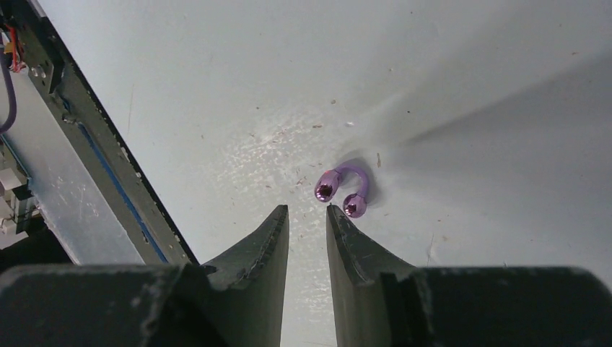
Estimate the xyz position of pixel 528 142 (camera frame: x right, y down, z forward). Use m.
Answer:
(0.082, -0.012, 0.114)

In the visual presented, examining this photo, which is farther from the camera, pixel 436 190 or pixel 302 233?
pixel 302 233

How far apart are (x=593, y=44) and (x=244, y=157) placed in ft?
0.58

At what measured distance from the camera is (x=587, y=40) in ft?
0.31

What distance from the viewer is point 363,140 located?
154mm

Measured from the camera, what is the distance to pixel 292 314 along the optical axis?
25.7cm

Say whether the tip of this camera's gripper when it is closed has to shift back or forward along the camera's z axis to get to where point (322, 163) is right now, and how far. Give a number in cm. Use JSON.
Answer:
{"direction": "forward", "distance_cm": 2.5}

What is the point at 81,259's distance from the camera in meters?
0.62

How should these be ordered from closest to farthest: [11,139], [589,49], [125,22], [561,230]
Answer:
[589,49], [561,230], [125,22], [11,139]

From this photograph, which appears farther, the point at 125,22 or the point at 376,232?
the point at 125,22

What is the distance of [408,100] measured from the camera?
0.13 m

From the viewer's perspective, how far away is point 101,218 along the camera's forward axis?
436mm

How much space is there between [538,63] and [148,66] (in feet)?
0.79

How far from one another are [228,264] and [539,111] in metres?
0.12

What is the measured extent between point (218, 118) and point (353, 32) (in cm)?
11.3

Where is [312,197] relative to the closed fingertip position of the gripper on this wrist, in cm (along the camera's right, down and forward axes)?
(0.3, -0.3, 4.0)

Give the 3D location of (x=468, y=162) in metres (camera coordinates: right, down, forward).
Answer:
(0.067, -0.005, 0.129)

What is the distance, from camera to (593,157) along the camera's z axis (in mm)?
105

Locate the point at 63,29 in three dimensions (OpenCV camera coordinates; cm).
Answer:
(-22.8, -13.5, 28.6)

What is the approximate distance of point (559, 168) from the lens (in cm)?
11.2

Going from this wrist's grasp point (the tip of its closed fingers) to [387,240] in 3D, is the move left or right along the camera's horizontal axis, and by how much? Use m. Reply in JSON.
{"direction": "right", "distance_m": 0.044}

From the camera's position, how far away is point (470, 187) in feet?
0.44

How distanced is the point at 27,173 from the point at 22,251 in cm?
46.0

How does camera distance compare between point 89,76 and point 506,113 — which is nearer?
point 506,113

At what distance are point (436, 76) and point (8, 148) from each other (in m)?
0.77

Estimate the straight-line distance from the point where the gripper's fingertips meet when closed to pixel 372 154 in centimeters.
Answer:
4.2

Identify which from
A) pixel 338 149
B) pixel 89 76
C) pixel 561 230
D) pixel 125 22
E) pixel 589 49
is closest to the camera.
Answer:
pixel 589 49
